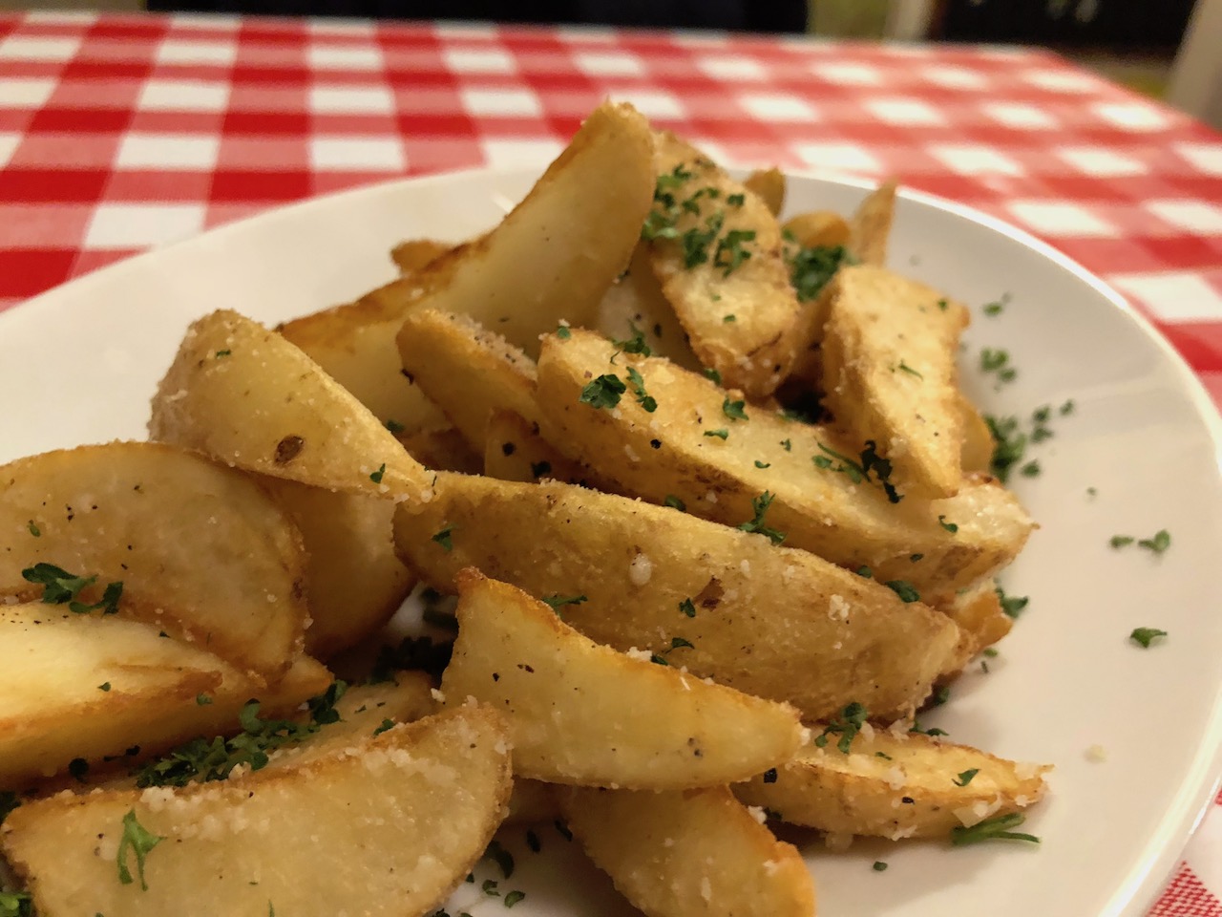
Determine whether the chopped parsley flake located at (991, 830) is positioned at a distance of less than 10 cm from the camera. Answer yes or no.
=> no
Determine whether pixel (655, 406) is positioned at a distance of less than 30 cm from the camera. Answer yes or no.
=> yes
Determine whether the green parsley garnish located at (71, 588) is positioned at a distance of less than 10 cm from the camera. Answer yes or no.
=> no
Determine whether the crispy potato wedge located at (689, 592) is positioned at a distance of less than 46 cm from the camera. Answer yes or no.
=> yes
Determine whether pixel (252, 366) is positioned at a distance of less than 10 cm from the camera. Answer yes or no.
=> no
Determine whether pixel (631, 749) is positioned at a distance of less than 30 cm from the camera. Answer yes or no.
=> yes
